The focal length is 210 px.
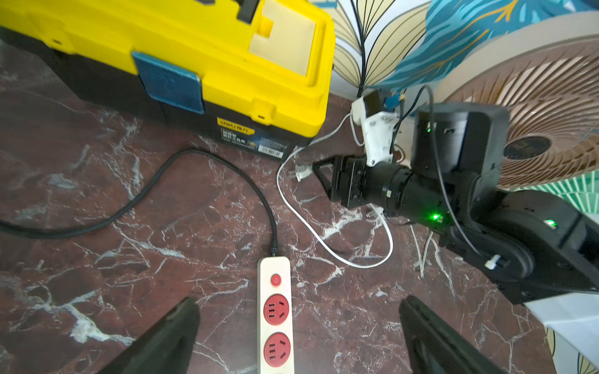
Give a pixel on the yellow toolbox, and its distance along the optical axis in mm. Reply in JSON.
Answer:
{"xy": [194, 49], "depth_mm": 205}

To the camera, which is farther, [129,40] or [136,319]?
[136,319]

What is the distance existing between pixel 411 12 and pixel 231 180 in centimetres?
42.4

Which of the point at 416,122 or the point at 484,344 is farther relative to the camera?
the point at 484,344

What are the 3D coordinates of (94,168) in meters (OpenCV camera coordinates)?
(-0.293, -0.024, 0.299)

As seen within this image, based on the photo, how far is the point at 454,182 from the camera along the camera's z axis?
0.200m

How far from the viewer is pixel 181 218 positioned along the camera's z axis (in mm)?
317

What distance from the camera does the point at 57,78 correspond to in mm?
319

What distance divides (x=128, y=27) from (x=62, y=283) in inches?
11.26

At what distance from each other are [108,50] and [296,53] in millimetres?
191

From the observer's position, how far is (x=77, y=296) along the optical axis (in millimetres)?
255

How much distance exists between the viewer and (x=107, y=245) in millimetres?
278

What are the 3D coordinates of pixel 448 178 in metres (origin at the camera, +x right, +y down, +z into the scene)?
(0.143, -0.007, 0.202)

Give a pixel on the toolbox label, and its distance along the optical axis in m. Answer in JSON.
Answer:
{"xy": [237, 128], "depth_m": 0.311}

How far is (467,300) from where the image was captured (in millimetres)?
448

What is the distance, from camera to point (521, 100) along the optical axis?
0.776ft

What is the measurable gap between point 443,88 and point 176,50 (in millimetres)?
319

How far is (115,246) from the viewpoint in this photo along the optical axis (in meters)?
0.281

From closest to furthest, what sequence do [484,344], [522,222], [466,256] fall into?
1. [522,222]
2. [466,256]
3. [484,344]
